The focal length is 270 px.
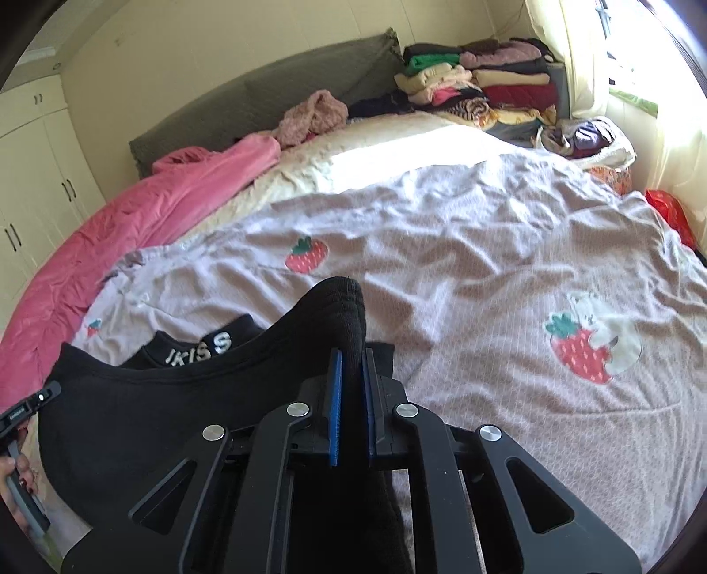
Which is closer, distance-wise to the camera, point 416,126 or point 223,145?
point 416,126

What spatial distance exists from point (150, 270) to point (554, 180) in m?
0.79

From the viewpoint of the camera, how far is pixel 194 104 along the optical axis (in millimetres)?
1382

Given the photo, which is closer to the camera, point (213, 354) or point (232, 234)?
point (213, 354)

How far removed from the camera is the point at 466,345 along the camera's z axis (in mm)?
178

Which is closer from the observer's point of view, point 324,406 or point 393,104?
point 324,406

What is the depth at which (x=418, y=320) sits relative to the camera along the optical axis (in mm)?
198

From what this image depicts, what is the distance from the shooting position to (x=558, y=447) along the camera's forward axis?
0.334ft

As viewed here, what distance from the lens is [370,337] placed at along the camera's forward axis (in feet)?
0.69

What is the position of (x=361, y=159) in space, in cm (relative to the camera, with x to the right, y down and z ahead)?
(2.6, -34.3, 65.6)

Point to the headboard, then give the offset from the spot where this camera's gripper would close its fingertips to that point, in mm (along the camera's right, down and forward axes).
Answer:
(274, 93), offset (-511, -1343, 1277)

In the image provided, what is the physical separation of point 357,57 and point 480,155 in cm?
150.3

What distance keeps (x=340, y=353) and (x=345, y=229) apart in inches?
9.65

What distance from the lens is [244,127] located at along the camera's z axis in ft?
4.96

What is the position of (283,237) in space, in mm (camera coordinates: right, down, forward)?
(-94, -73, 364)

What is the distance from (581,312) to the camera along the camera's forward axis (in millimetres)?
160

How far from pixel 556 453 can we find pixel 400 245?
23.2 centimetres

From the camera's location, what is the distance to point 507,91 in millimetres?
972
